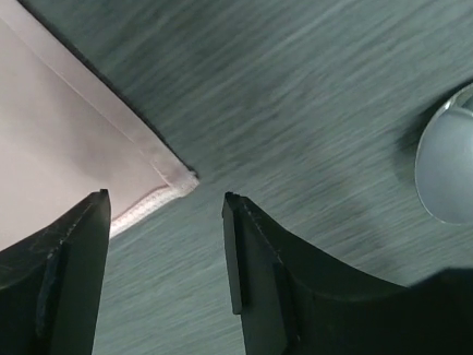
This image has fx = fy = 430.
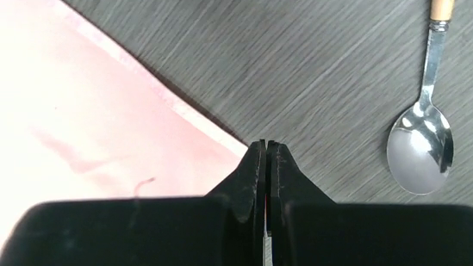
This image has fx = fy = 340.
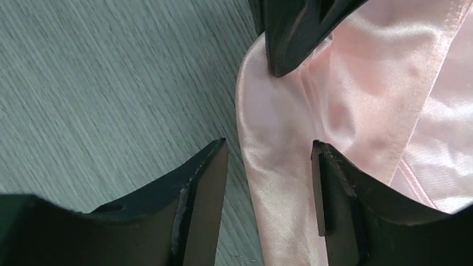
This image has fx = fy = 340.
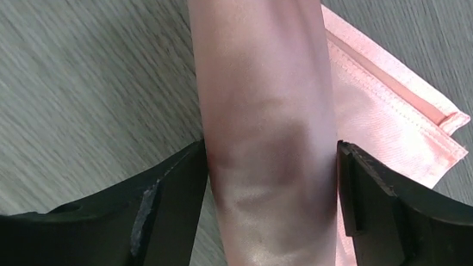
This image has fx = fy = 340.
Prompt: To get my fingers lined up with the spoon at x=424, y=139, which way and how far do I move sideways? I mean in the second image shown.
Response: 3.2 inches right

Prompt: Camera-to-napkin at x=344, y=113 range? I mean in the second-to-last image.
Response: 7.8 inches

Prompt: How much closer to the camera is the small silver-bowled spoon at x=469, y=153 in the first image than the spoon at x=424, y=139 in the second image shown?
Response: 1.9 inches

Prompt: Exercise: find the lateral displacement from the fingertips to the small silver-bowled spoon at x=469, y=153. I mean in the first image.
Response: 3.7 inches right

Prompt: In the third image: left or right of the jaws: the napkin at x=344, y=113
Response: right

